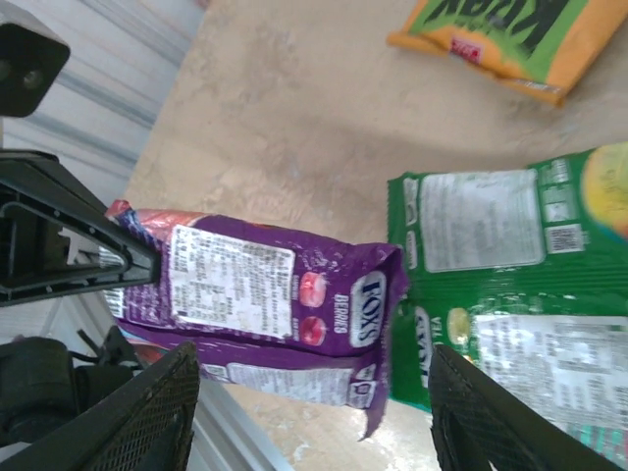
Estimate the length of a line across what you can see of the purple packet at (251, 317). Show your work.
True size ≈ 13.2 cm
Opposite edges: (107, 293), (384, 340)
Apparent size = sqrt((384 - 107)^2 + (340 - 293)^2) = 281 px
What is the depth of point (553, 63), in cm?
22.6
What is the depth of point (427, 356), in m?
0.208
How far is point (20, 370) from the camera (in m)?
0.336
